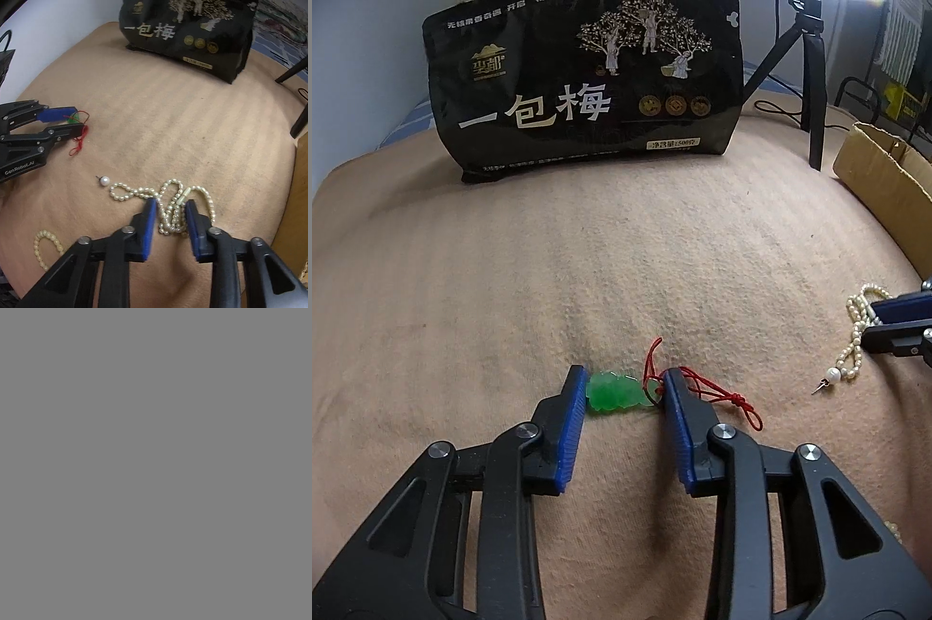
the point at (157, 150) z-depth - 13.8 centimetres
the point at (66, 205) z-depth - 12.5 centimetres
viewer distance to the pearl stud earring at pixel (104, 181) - 12.7 centimetres
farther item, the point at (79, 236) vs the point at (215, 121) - The point at (215, 121)
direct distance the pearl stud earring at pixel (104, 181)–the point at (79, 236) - 6.2 centimetres
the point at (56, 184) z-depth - 13.6 centimetres
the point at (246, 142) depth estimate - 13.1 centimetres
